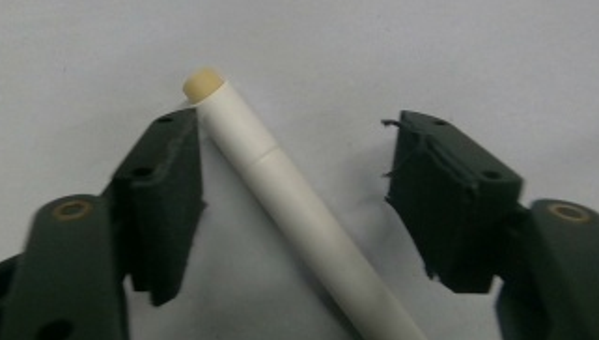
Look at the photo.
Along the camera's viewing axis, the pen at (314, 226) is 4.1 inches out.
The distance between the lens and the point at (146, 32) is 4.5 inches.
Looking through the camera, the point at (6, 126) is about 4.2 inches away.
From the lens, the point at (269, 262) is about 4.3 inches away.
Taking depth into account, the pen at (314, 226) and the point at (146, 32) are 2.9 inches apart.
